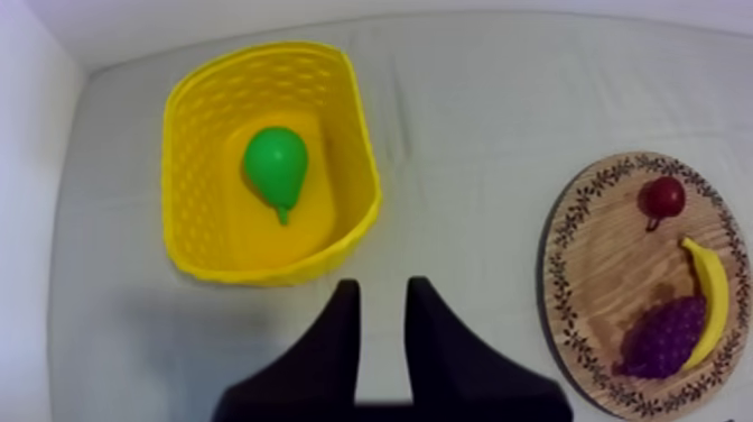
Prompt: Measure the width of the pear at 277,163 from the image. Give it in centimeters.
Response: Approx. 6.5 centimeters.

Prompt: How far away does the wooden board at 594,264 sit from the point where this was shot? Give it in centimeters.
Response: Approx. 44.3 centimeters.

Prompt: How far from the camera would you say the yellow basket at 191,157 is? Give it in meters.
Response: Approx. 0.418 meters.

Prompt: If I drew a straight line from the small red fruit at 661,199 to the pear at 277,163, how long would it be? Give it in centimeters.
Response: Approx. 43.4 centimeters.

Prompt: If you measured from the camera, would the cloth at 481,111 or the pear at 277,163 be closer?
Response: The pear.

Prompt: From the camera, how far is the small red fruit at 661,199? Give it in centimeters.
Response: Approx. 42.8 centimeters.

